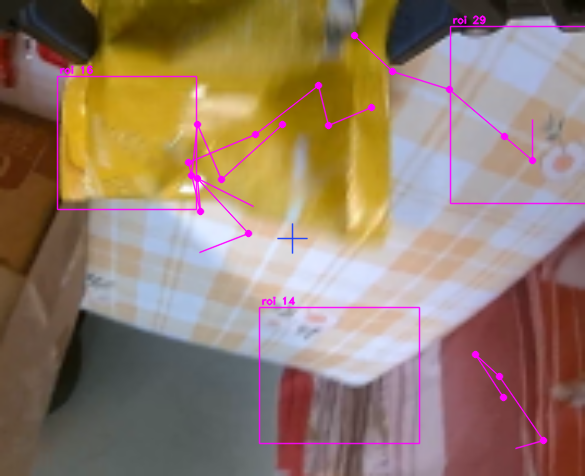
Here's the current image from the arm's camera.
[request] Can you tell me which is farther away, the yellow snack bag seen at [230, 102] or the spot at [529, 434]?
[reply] That would be the spot at [529, 434].
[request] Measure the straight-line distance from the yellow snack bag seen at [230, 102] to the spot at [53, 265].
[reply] My estimate is 0.153 m.
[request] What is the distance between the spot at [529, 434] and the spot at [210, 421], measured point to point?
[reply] I get 0.991 m.
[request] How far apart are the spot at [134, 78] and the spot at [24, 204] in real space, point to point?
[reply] Roughly 0.109 m in a straight line.
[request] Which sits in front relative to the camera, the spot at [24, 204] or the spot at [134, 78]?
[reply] Should be the spot at [134, 78].
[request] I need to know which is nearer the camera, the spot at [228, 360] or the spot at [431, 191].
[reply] The nearer one is the spot at [431, 191].
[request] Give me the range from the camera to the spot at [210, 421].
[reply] Maybe 1.134 m.
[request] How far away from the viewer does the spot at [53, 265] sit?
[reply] Looks like 0.214 m.
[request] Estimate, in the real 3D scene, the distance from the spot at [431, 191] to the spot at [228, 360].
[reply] Roughly 1.089 m.
